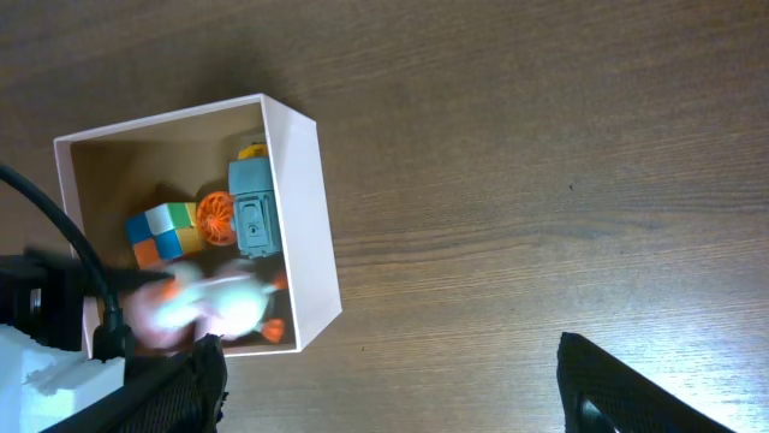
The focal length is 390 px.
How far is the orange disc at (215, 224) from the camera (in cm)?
37.5
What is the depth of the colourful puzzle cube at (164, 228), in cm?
35.3
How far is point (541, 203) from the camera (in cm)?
34.0
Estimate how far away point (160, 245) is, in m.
0.349
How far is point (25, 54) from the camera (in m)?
0.439
